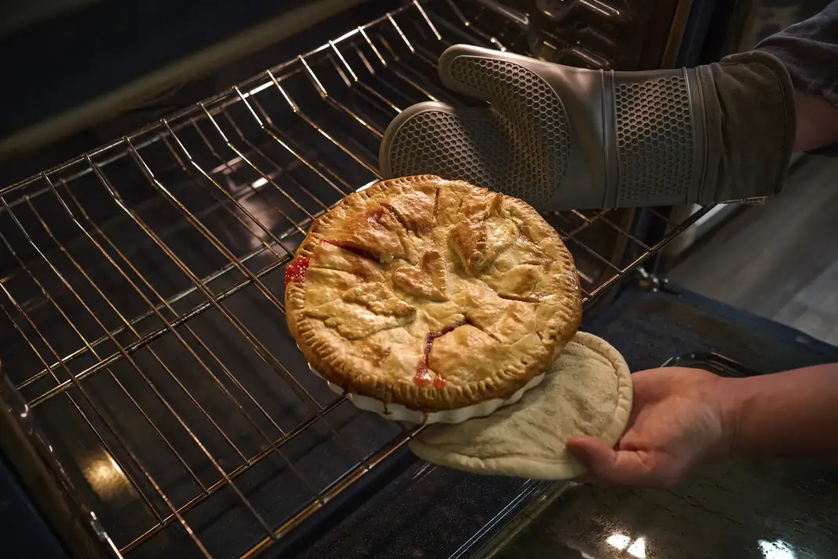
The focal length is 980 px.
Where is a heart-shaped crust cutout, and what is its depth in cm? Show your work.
Location: (425, 277)
Edge pixels: (393, 280), (446, 276)
Span in pixels = sqrt((446 - 393)**2 + (280 - 276)**2) = 53 px
Real span ~ 4.8 cm
Depth = focal length * real span / span in pixels = 980 * 4.8 / 53 = 88.8 cm
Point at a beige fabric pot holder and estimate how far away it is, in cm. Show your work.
Location: (542, 419)
Edge pixels: (428, 461), (629, 375)
Span in pixels = sqrt((629 - 428)**2 + (461 - 375)**2) = 219 px
Real span ~ 18.5 cm
Depth = focal length * real span / span in pixels = 980 * 18.5 / 219 = 82.8 cm
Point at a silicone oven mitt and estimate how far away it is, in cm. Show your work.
Location: (602, 132)
Edge pixels: (387, 129), (793, 132)
Span in pixels = sqrt((793 - 387)**2 + (132 - 129)**2) = 406 px
Real span ~ 40.3 cm
Depth = focal length * real span / span in pixels = 980 * 40.3 / 406 = 97.3 cm
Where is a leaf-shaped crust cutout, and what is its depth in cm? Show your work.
Location: (363, 311)
Edge pixels: (306, 315), (415, 307)
Span in pixels = sqrt((415 - 306)**2 + (315 - 307)**2) = 109 px
Real span ~ 9.4 cm
Depth = focal length * real span / span in pixels = 980 * 9.4 / 109 = 84.5 cm
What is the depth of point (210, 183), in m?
1.241
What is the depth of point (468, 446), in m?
0.806
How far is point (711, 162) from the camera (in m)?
0.958
